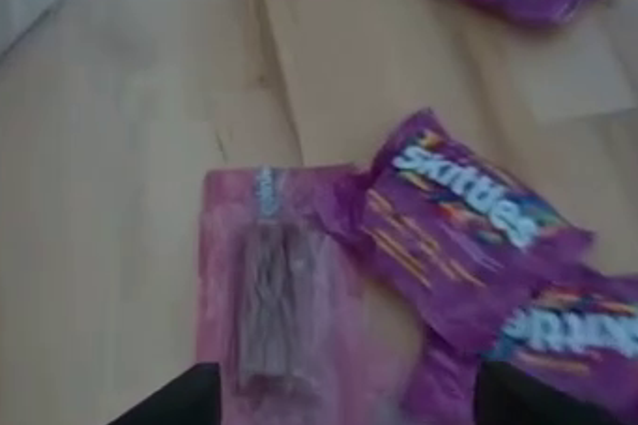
[request] Does the extended centerline of the gripper come within 2 inches of the purple packet at (272, 298)?
1. Yes
2. No
[reply] 1
[request] Tool tip moves 10 inches along its heading. Still short of the purple packet at (272, 298) afterwards?
1. No
2. Yes
[reply] 1
